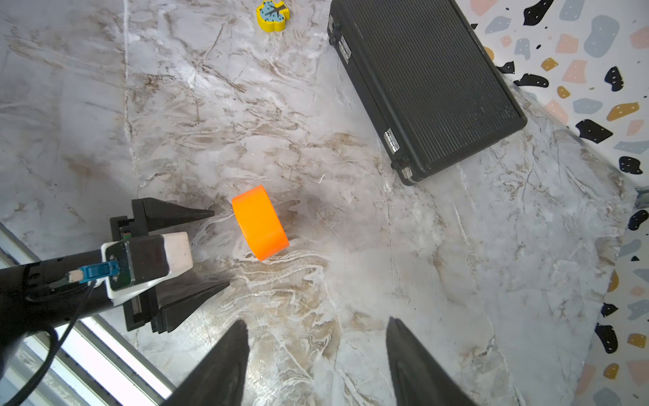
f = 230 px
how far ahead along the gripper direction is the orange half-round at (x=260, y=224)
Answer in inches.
4.3 in
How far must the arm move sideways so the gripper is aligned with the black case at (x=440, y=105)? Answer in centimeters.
right 17.6 cm
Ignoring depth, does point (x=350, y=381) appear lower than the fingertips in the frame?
yes
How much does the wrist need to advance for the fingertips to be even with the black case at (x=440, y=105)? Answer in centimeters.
29.9 cm
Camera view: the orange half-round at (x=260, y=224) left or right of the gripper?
left
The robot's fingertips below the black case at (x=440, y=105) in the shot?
yes
